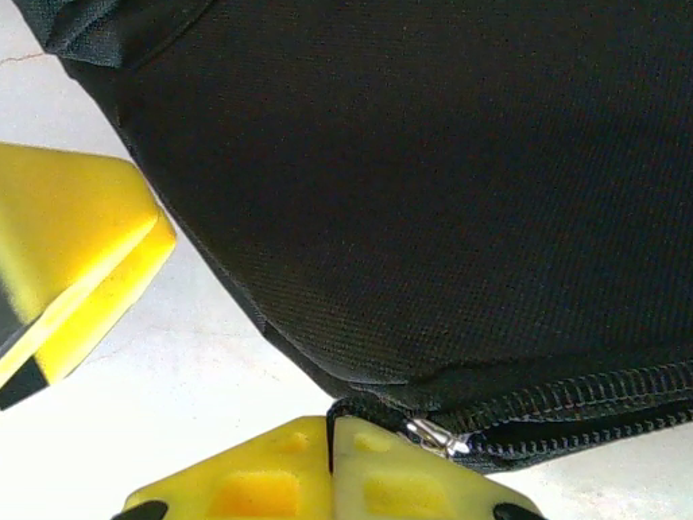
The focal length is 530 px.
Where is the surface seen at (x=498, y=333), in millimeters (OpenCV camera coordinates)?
(33, 16, 118)

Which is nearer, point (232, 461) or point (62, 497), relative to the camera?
point (232, 461)

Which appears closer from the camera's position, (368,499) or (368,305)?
(368,499)

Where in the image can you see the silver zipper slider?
[434, 438]

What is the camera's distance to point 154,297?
0.824 ft

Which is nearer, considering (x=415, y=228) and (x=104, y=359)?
(x=415, y=228)

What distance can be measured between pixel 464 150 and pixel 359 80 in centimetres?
3.9

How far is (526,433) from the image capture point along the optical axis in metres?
0.111

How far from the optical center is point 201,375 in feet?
0.808

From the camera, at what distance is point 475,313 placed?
122 mm

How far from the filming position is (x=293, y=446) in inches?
3.19

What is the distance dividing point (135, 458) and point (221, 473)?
22.9 cm

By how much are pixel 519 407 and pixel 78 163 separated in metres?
0.098

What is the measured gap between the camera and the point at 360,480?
0.231 ft

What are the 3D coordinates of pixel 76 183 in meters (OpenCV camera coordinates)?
(-0.052, -0.015, 0.099)

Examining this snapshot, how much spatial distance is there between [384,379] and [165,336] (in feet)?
0.544

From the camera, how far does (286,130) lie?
16.4 centimetres

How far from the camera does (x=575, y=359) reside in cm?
11.4
